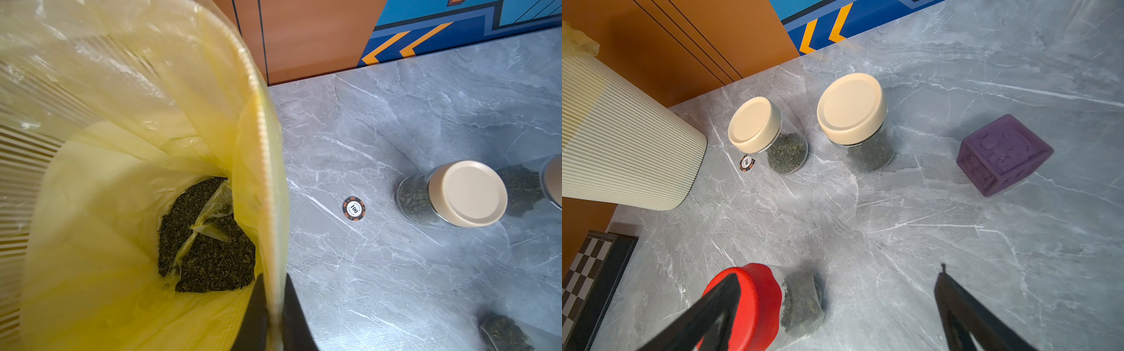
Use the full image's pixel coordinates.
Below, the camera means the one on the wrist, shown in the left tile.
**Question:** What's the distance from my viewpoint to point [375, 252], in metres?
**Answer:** around 0.352 metres

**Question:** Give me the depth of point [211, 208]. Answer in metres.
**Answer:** around 0.343 metres

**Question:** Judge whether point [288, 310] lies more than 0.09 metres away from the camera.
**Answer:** no

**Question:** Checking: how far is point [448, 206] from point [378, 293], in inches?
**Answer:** around 7.2 inches

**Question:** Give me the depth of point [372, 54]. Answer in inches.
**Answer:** around 16.4 inches

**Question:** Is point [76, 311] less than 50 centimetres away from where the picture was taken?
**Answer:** yes

